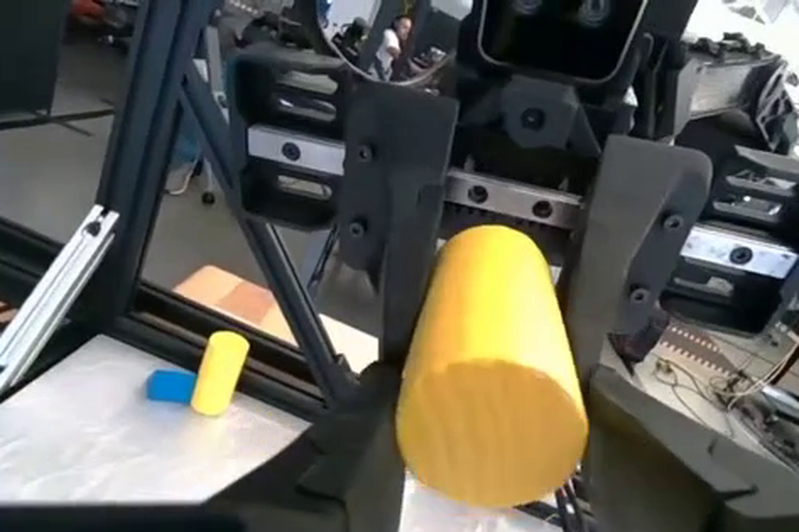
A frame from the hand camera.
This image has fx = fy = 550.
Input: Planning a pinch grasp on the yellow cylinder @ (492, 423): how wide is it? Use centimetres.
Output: about 3cm
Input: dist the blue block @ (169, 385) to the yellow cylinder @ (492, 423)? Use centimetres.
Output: about 39cm
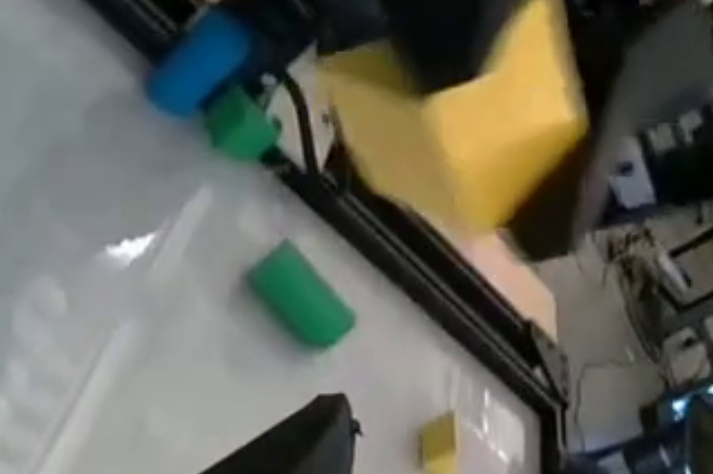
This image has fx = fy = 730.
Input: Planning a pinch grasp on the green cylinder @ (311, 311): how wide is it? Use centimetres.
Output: about 3cm
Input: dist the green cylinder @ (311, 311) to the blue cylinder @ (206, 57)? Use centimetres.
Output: about 16cm
